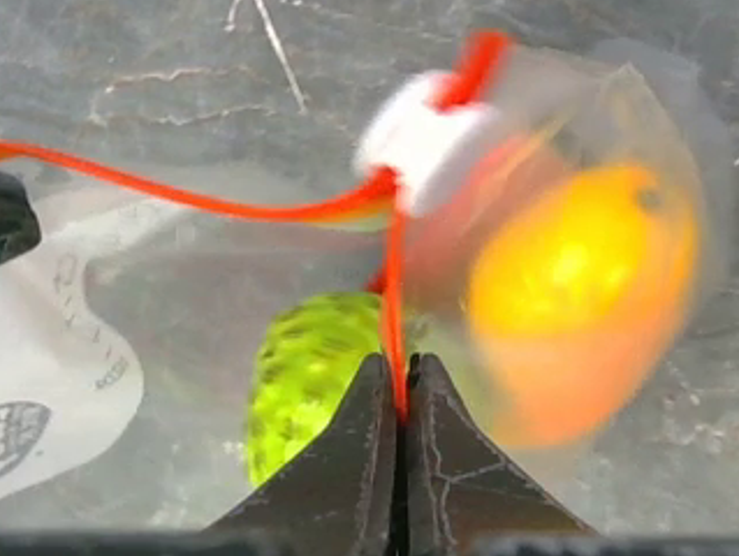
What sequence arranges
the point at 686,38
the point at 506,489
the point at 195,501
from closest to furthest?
the point at 506,489 < the point at 686,38 < the point at 195,501

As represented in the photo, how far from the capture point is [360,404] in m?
0.119

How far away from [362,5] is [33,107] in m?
0.176

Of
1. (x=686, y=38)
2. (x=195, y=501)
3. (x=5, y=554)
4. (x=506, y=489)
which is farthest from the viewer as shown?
(x=195, y=501)

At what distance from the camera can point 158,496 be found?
43.8cm

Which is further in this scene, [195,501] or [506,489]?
[195,501]

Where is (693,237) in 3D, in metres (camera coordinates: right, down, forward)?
(0.131, -0.016, 0.358)

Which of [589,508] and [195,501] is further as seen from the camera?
[195,501]

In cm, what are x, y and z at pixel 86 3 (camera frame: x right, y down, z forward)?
(-13.7, -13.3, 44.2)

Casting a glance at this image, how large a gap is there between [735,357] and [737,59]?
0.391 ft

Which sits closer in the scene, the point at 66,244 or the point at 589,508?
the point at 589,508

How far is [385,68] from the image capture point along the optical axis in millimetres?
396

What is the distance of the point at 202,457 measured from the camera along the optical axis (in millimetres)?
430

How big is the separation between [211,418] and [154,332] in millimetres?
50

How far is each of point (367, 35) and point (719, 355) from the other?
7.95 inches

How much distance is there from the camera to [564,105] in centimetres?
37.0

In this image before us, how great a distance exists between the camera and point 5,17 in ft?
1.497

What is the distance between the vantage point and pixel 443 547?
2.93 inches

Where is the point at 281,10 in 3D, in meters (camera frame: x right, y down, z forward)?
(-0.039, -0.121, 0.410)

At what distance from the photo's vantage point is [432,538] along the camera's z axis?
77 mm

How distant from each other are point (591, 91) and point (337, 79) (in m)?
0.112

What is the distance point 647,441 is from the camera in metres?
0.367

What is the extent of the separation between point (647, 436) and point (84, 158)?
291 millimetres
